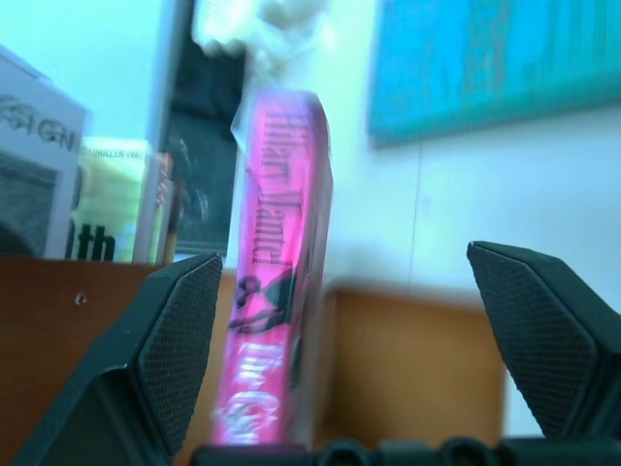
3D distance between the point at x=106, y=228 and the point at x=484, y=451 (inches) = 11.3
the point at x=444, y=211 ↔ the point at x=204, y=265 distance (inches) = 11.6
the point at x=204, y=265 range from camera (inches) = 3.7
